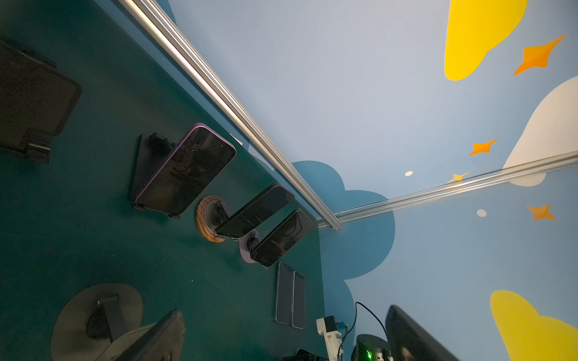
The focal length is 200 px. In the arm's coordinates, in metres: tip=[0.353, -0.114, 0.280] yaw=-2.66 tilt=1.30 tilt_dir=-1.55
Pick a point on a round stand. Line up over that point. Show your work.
Round stand: pixel (211, 202)
Spot straight below the gripper: (66, 332)
Offset right in the image ~ 0.129 m
Offset up in the image ~ 0.212 m
Image right, in the arm's axes = (cos(yaw), sin(yaw)) = (cos(-2.66), sin(-2.66)) = (-0.886, -0.463)
Image up, in the arm's axes = (-sin(yaw), cos(yaw)) = (0.463, -0.886)
Move = offset right * image right + offset up * image up = 0.129 * (-0.886, -0.463) + 0.212 * (0.463, -0.886) = (-0.016, -0.248) m
Target = tip + move = (0.353, -0.114) + (-0.016, -0.248) = (0.337, -0.362) m
Length of the move = sqrt((-0.016)**2 + (-0.248)**2) = 0.249 m
Lined up already (within 0.02 m)? 0.249 >= 0.02, so no
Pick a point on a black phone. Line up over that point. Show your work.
Black phone: pixel (275, 197)
Spot straight below the gripper: (66, 332)
Offset right in the image ~ 0.150 m
Offset up in the image ~ 0.185 m
Image right, in the arm's axes = (cos(yaw), sin(yaw)) = (cos(-2.66), sin(-2.66)) = (-0.886, -0.463)
Image up, in the arm's axes = (-sin(yaw), cos(yaw)) = (0.463, -0.886)
Move = offset right * image right + offset up * image up = 0.150 * (-0.886, -0.463) + 0.185 * (0.463, -0.886) = (-0.047, -0.233) m
Target = tip + move = (0.353, -0.114) + (-0.047, -0.233) = (0.306, -0.347) m
Length of the move = sqrt((-0.047)**2 + (-0.233)**2) = 0.238 m
Lined up already (within 0.02 m)? 0.238 >= 0.02, so no
